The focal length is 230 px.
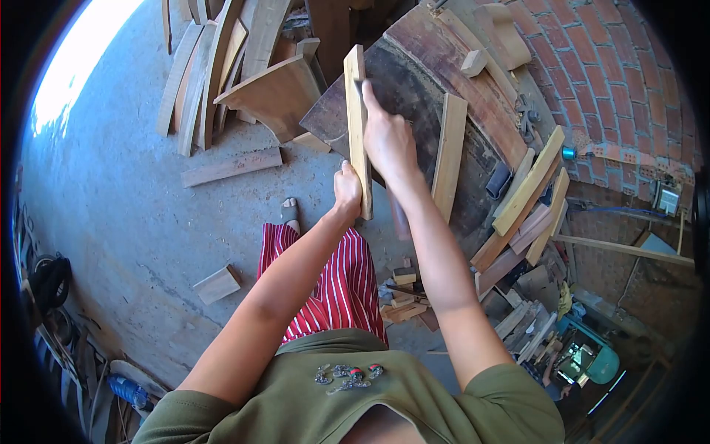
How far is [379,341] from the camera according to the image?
403 mm

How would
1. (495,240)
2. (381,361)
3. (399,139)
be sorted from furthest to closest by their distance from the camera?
1. (495,240)
2. (399,139)
3. (381,361)

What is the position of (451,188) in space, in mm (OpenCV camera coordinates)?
(206, -83, 493)

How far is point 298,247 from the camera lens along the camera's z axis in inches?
12.33

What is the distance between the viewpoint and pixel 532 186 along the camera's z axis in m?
0.51

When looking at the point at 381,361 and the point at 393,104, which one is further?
the point at 393,104

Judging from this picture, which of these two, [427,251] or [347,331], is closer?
[427,251]

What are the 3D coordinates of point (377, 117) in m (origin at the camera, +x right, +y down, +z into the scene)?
(0.022, -0.148, 0.290)

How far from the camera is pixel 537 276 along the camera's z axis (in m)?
1.37

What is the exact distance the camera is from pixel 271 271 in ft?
0.90

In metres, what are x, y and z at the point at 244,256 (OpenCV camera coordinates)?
(-0.638, 0.177, 1.117)

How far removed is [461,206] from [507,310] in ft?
6.19

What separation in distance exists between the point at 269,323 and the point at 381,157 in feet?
0.82

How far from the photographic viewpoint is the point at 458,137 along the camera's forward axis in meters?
0.45

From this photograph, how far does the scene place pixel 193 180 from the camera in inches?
34.45

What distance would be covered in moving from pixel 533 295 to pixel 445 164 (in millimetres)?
1983

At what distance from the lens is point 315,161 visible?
1.10 meters

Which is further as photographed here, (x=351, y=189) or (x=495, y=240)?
(x=495, y=240)

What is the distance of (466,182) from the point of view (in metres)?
0.52

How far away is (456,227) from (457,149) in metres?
0.20

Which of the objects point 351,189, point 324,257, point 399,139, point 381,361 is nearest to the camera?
point 381,361

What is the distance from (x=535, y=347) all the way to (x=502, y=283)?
1.48 meters

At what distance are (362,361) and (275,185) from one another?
3.361 feet
